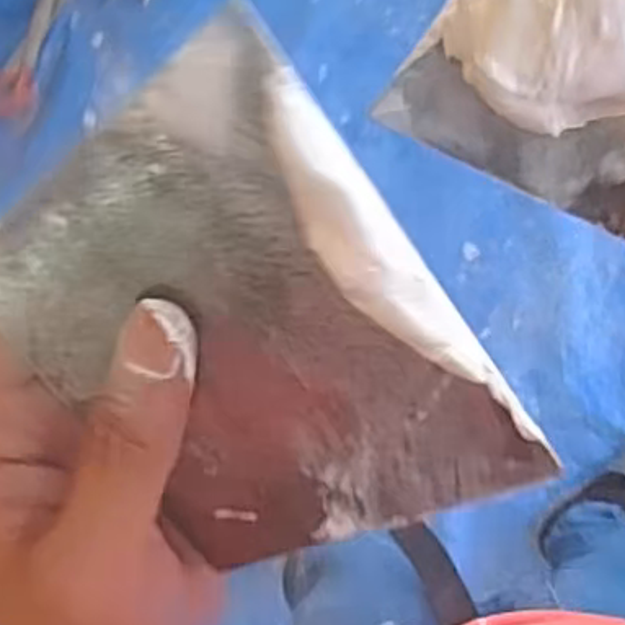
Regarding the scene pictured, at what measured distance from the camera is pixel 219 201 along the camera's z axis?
0.758 feet

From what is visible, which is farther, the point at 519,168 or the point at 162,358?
the point at 519,168

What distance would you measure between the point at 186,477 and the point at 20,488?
4.4cm

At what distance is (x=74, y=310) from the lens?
25.0cm

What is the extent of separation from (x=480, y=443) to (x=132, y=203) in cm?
10.7

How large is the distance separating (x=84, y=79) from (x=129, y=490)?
1276 mm

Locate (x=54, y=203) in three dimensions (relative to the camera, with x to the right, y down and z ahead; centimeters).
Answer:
(-6.1, -2.6, 23.5)

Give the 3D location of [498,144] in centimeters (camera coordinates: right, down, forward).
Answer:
(5.2, -4.7, 27.7)

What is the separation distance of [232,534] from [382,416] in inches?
2.23

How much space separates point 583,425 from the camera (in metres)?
1.43

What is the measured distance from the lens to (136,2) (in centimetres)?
141.5

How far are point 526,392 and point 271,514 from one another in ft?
3.98

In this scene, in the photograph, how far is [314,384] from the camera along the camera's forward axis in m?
0.26

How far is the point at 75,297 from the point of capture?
248mm

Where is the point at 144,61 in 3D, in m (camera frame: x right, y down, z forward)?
(-0.246, -0.367, 1.428)

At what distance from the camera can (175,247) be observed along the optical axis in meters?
0.24

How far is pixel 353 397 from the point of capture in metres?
0.26

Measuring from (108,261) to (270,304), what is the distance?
41 mm

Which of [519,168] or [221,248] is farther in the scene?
[519,168]

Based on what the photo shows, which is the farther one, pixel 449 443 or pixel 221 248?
pixel 449 443

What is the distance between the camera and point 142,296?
24.5cm
